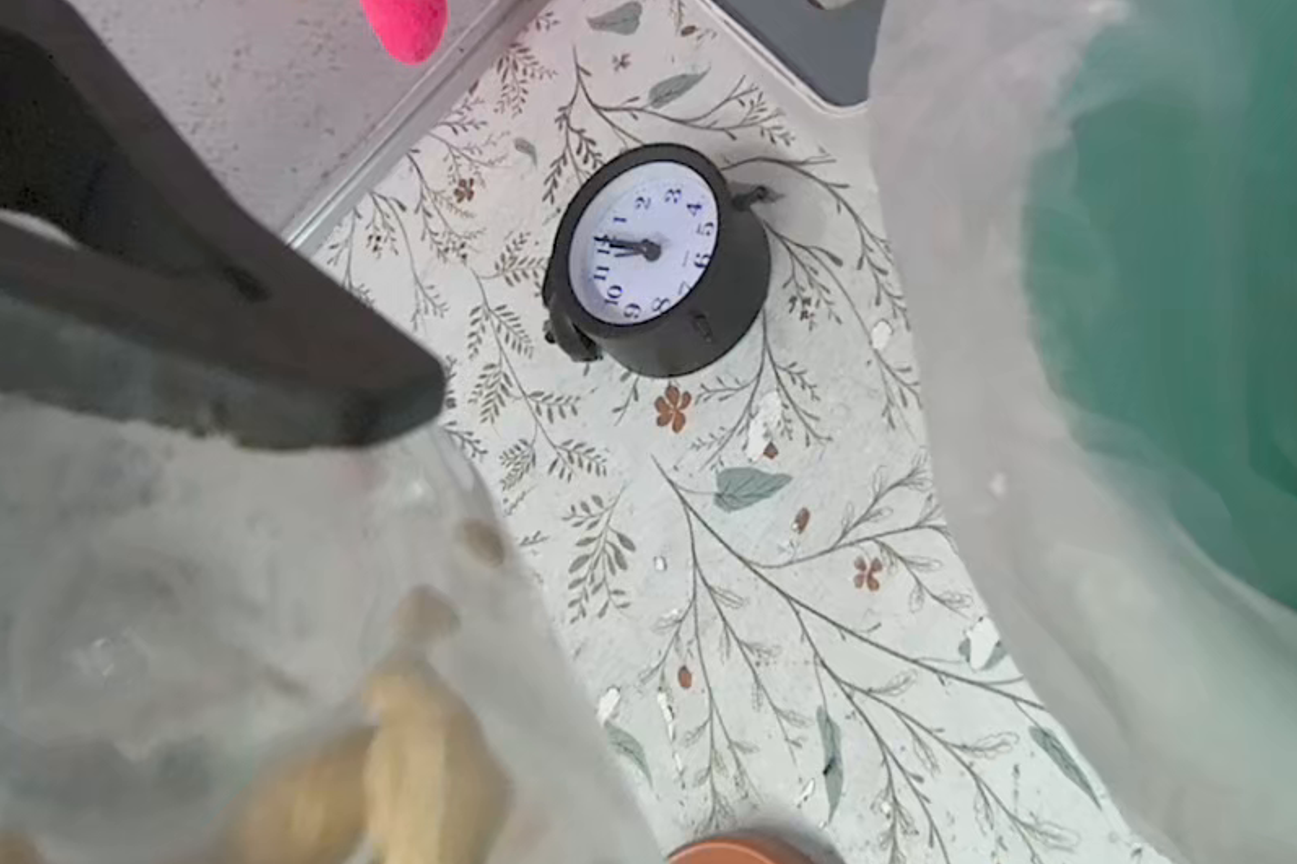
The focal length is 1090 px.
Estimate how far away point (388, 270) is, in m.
0.573
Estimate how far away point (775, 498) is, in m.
0.429
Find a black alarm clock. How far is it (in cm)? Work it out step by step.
Pixel: (653, 290)
Endpoints: (636, 372), (686, 148)
Size in the image = √((686 - 636)² + (372 - 148)²) = 230 px
Real size ≈ 9.1 cm
Distance = focal length × real size / size in the image = 1090 × 9.1 / 230 = 43.1 cm
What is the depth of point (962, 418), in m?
0.125
